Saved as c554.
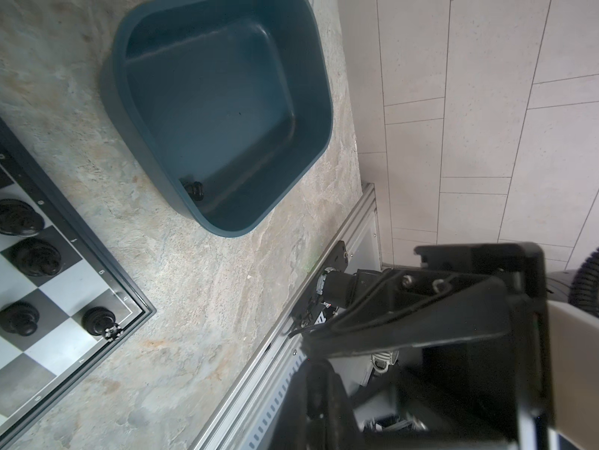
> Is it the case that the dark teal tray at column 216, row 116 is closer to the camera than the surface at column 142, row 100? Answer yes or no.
No.
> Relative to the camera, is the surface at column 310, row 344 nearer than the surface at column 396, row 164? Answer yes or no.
Yes.
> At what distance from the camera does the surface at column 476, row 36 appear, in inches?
It's 17.1 inches away.
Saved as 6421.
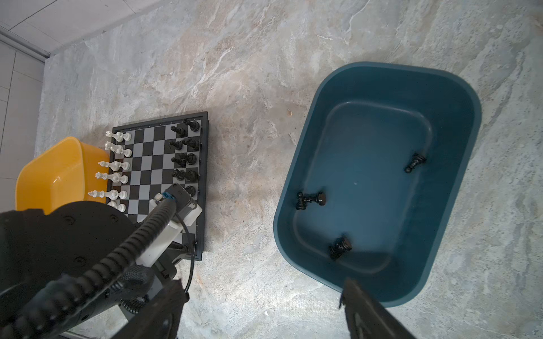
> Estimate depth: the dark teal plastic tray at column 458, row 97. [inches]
7.9 inches, roughly.
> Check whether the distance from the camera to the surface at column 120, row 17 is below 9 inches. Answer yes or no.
No.
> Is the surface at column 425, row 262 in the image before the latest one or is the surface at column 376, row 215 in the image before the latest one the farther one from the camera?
The surface at column 376, row 215 in the image before the latest one.
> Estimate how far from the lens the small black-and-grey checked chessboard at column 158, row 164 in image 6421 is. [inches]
Looks like 14.7 inches.
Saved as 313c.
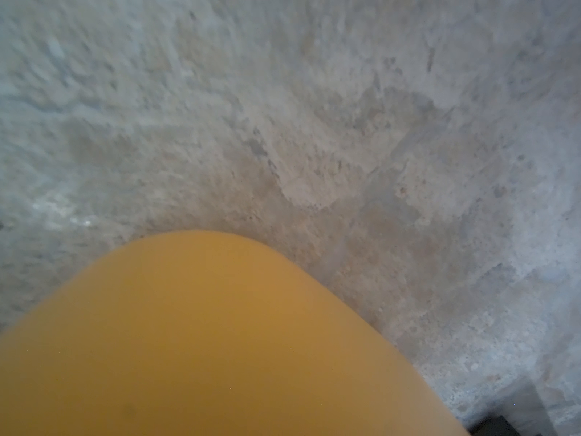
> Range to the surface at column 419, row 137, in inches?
Looks like 3.0 inches.
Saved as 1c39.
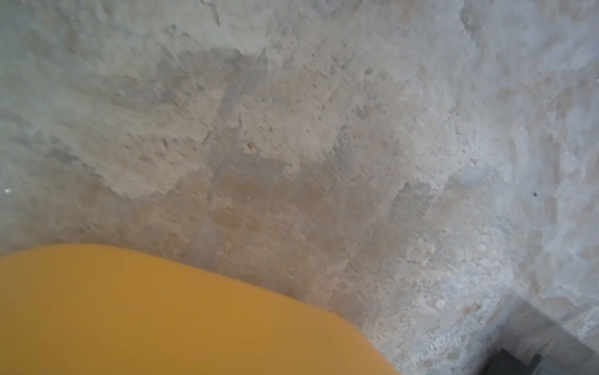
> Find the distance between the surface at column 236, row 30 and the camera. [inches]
It's about 3.3 inches away.
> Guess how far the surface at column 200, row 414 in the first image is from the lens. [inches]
11.9 inches from the camera.
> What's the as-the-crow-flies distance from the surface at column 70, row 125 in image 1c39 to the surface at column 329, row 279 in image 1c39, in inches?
It's about 3.7 inches.
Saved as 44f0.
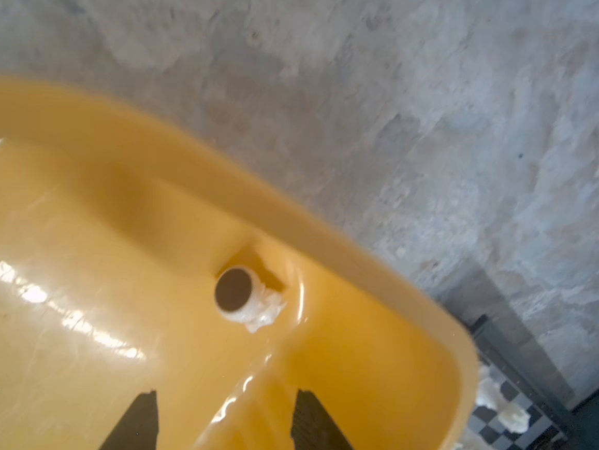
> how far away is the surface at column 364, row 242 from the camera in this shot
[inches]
Looks like 6.3 inches.
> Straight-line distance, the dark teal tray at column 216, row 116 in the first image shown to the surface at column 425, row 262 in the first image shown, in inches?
roughly 9.8 inches
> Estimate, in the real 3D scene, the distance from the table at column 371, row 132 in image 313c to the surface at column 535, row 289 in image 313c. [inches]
Looks like 4.6 inches.
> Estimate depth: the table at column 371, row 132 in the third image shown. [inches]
It's roughly 2.9 inches from the lens.
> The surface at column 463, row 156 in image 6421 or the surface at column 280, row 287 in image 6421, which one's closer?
I'd say the surface at column 463, row 156 in image 6421.
